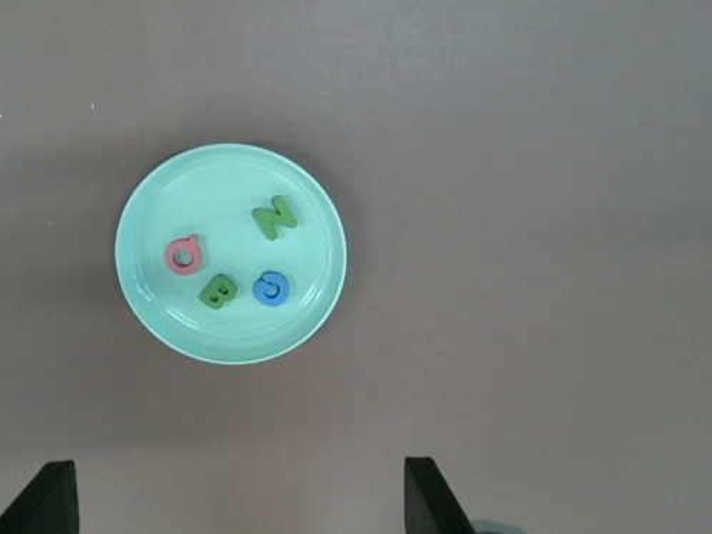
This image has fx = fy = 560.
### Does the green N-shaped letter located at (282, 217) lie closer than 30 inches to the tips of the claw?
yes

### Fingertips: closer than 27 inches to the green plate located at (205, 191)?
yes

